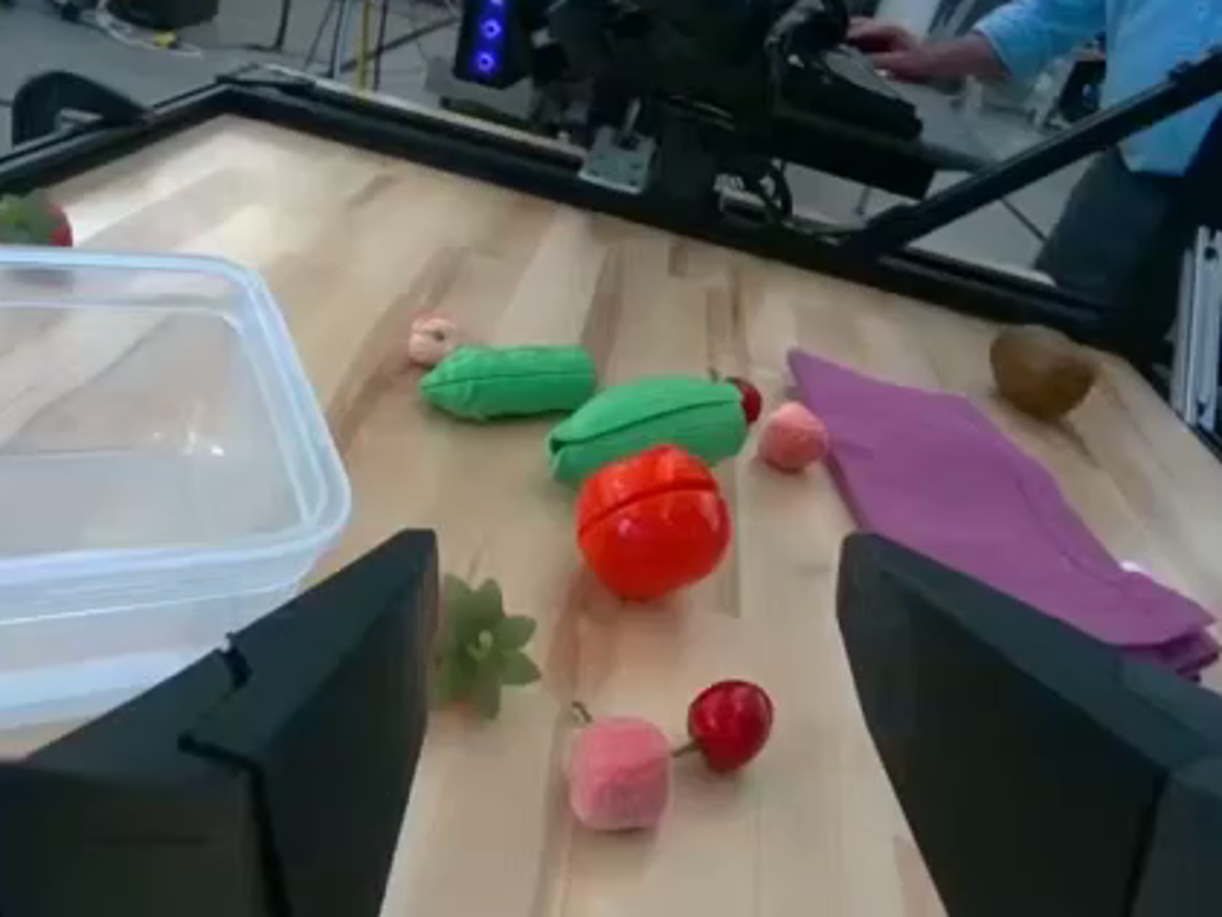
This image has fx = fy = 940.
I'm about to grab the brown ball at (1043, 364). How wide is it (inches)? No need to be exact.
~2 in
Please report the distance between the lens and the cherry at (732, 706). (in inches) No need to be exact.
~10 in
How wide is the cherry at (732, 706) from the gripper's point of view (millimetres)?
~24 mm
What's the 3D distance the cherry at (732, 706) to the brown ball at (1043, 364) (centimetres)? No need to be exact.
~33 cm
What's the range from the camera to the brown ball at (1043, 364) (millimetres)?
~498 mm
